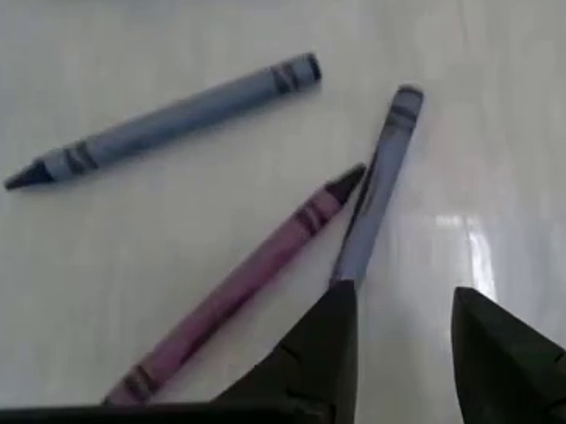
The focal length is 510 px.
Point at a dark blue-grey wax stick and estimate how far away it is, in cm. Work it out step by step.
Position in the image: (286, 78)
Edge pixels: (7, 187), (318, 65)
Span in the image = sqrt((318 - 7)^2 + (187 - 65)^2) = 334 px
Actual span ≈ 9.4 cm
Distance = focal length * actual span / span in the image = 510 * 9.4 / 334 = 14.4 cm
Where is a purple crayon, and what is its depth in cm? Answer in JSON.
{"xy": [268, 259], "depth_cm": 13.6}
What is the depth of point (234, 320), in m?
0.135
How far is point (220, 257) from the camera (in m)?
0.139
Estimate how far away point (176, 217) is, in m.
0.141
